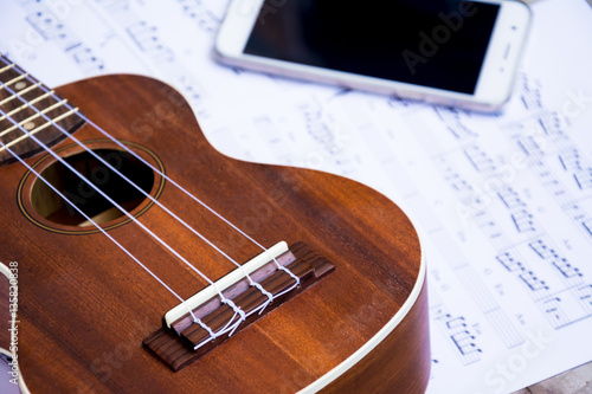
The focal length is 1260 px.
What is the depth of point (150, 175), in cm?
48.6
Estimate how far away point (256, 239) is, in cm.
45.2
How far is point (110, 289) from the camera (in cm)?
44.1
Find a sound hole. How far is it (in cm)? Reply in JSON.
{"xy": [89, 192], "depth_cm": 49.5}
